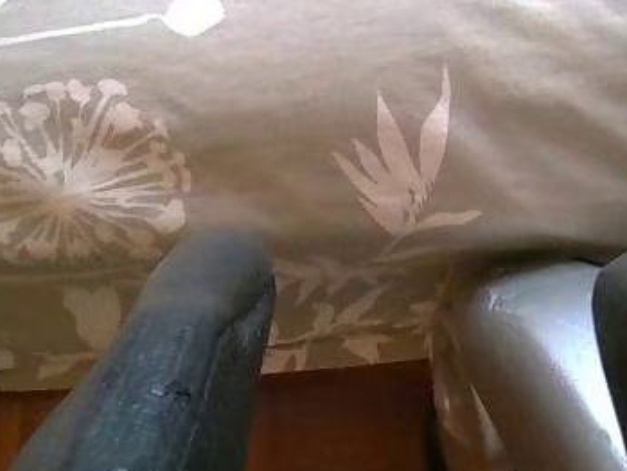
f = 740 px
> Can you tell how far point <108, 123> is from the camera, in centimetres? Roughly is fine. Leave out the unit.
28
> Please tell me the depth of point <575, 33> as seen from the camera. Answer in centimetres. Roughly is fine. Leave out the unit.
26
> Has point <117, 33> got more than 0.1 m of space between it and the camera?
Yes
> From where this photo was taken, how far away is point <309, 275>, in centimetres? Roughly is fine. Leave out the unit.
32
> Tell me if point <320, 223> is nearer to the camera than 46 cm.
Yes
